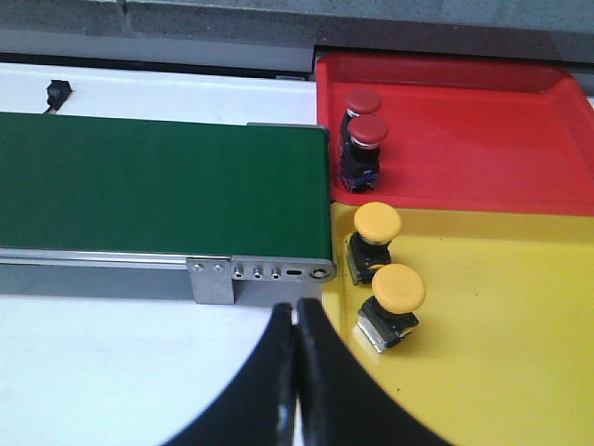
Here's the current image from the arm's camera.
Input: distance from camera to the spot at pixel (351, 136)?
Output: 16.9 in
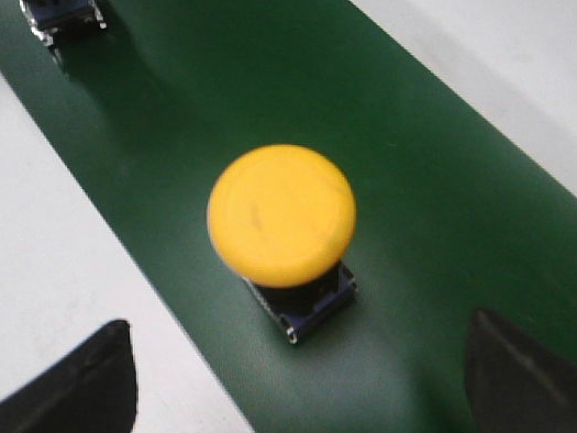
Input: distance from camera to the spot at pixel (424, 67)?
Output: 9.3 in
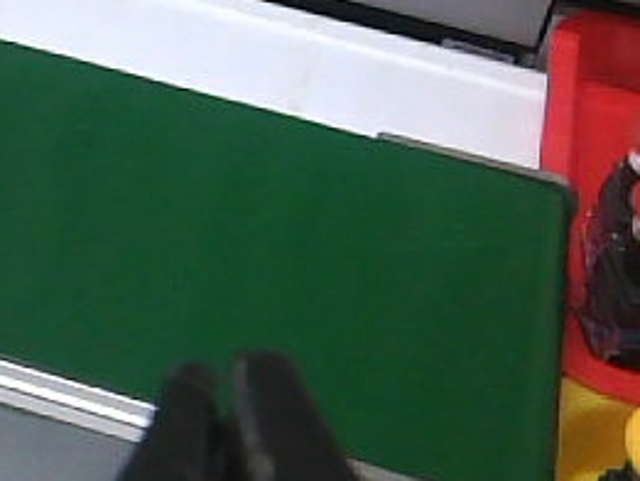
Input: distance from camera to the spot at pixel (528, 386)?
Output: 15.7 in
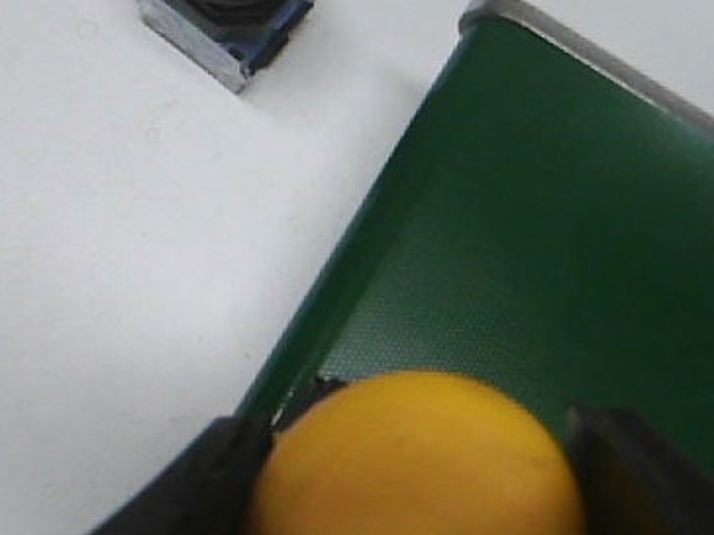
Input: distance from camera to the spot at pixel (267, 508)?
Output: 4.2 in
